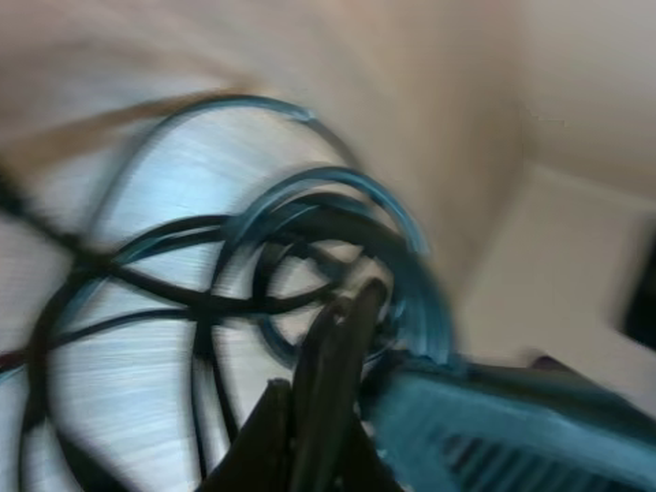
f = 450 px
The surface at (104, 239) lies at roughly 0.187 meters from the camera.
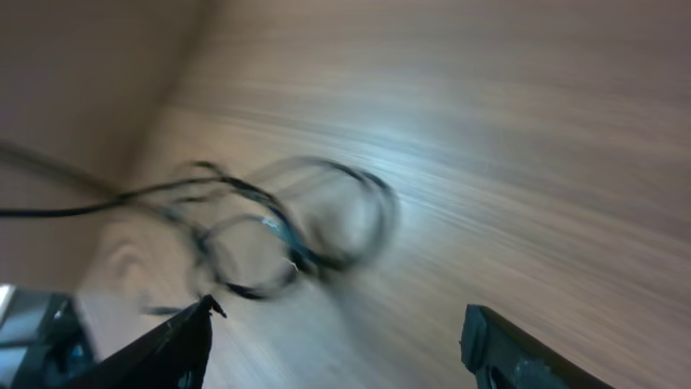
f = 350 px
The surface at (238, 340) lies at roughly 0.470 meters from the camera.
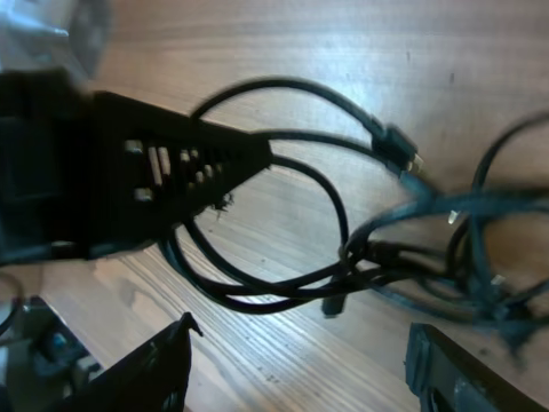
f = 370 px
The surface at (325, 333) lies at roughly 0.351 meters from the camera.
